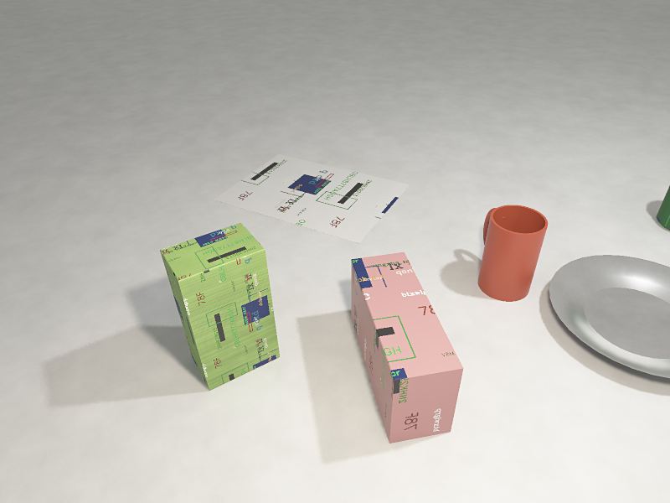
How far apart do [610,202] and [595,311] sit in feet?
1.004

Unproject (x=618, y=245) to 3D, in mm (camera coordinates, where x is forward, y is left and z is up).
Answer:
(742, -433, 10)

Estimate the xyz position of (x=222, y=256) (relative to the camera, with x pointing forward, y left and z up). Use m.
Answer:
(0.476, 0.110, -0.005)

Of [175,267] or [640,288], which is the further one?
[640,288]

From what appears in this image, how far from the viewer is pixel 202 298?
0.473m

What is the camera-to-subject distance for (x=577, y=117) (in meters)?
1.144

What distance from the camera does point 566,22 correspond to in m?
1.920

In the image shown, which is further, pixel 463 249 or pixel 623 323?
pixel 463 249

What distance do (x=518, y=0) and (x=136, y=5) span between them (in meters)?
1.882

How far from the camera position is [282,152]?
1.036 meters

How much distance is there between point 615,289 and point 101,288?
28.06 inches

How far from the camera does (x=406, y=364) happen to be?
0.441m

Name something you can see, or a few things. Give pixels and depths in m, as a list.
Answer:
- box [224,302]: 0.490 m
- mug [511,251]: 0.601 m

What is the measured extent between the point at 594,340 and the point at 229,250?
1.419 ft

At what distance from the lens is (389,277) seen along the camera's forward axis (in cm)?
54.0

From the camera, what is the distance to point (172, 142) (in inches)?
42.86

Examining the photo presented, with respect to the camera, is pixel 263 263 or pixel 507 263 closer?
pixel 263 263

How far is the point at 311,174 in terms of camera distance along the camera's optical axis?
3.116 feet
